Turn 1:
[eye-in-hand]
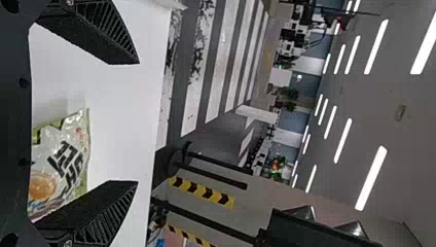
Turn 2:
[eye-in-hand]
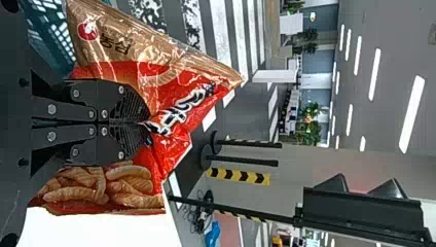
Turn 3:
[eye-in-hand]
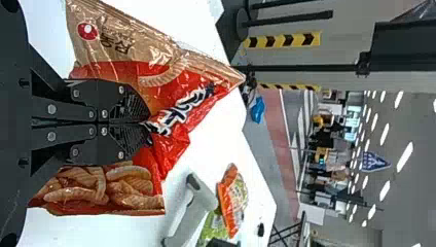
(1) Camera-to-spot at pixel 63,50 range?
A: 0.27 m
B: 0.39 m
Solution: A
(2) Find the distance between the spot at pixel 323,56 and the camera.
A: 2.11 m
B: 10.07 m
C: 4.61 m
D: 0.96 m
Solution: A
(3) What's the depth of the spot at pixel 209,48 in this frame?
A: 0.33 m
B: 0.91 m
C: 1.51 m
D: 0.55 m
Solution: D
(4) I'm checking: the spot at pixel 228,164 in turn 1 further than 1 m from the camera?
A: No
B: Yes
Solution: B
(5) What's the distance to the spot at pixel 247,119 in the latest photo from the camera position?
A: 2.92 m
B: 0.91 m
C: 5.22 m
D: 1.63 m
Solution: A
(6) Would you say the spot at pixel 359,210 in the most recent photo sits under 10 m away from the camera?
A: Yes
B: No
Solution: A
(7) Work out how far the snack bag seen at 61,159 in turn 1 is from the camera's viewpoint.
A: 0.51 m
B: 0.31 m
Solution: B
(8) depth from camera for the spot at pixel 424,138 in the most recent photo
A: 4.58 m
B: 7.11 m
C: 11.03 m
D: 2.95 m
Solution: A
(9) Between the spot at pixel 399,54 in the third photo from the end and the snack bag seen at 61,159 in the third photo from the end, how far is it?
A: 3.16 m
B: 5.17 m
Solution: B
